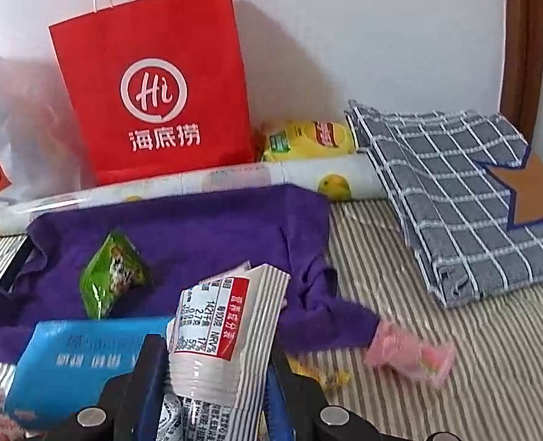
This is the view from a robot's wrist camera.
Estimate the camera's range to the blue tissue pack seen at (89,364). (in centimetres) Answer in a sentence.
The z-distance from the camera to the blue tissue pack seen at (89,364) is 21.9 centimetres.
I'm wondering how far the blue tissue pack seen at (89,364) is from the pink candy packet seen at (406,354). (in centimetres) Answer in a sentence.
The straight-line distance between the pink candy packet seen at (406,354) and the blue tissue pack seen at (89,364) is 23.1 centimetres.
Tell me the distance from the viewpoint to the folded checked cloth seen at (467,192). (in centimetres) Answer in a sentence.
The camera's distance to the folded checked cloth seen at (467,192) comes out to 41.5 centimetres.
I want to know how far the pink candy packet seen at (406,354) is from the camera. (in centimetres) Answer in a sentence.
In camera coordinates, the pink candy packet seen at (406,354) has a depth of 26.1 centimetres.
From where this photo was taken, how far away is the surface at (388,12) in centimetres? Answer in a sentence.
The camera sees the surface at (388,12) at a depth of 49.0 centimetres.
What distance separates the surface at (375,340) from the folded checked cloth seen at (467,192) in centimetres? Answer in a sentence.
The 3D distance between the surface at (375,340) and the folded checked cloth seen at (467,192) comes to 24.2 centimetres.
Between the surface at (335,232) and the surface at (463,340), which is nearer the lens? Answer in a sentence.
Checking the surface at (463,340) against the surface at (335,232), the one with less depth is the surface at (463,340).
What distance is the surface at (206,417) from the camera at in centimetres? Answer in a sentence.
Relative to the camera, the surface at (206,417) sits at a depth of 9.1 centimetres.
